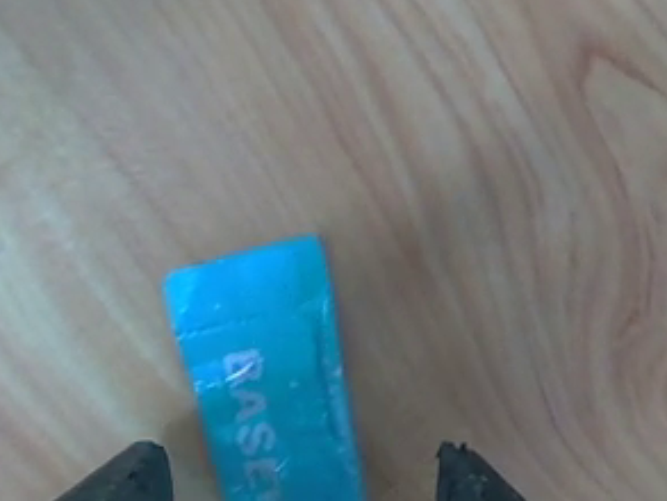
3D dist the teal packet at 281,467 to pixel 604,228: 6.4 cm
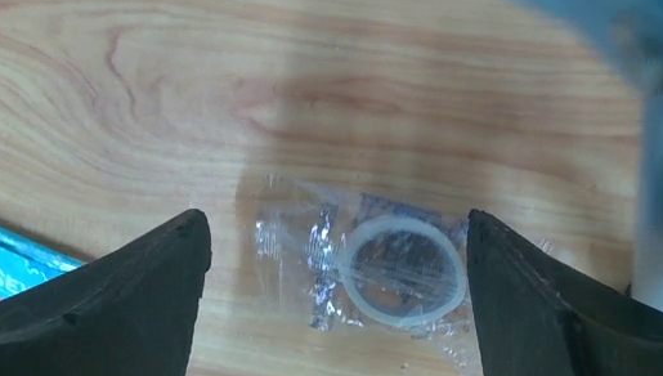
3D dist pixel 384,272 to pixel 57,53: 12.0 cm
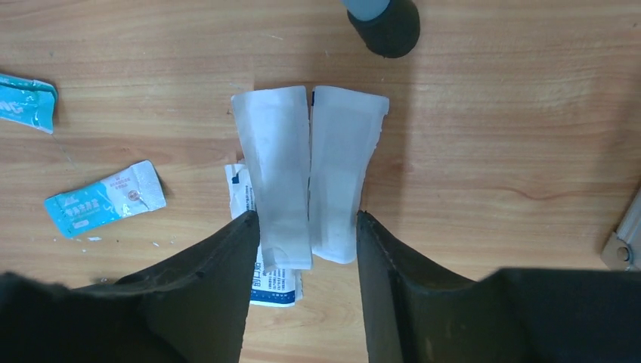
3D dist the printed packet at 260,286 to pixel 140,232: 7.4 cm
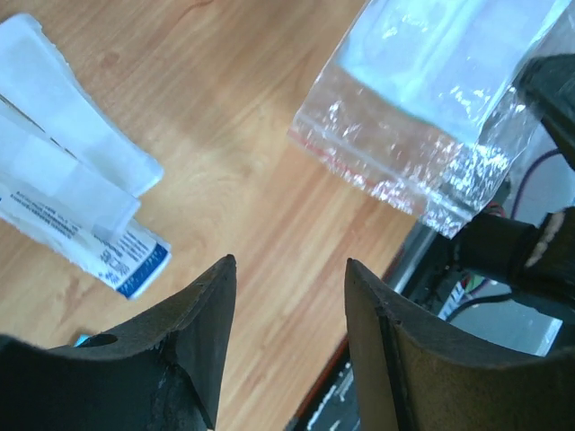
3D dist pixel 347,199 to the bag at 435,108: 14.4 cm
